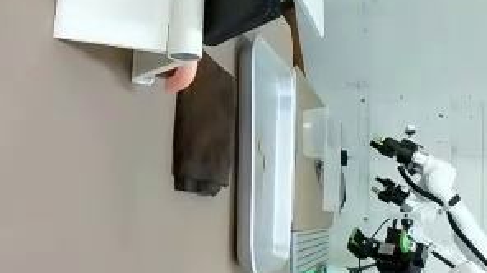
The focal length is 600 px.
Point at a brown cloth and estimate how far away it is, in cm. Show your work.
Position in the image: (204, 114)
Endpoints: (200, 193), (209, 58)
Span in pixels = sqrt((209 - 200)^2 + (193 - 58)^2) = 135 px
Actual span: about 16.1 cm
Depth = focal length * actual span / span in pixels = 600 * 16.1 / 135 = 71.6 cm
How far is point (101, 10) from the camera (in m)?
0.419
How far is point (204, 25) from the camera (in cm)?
44.6
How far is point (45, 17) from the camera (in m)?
0.399
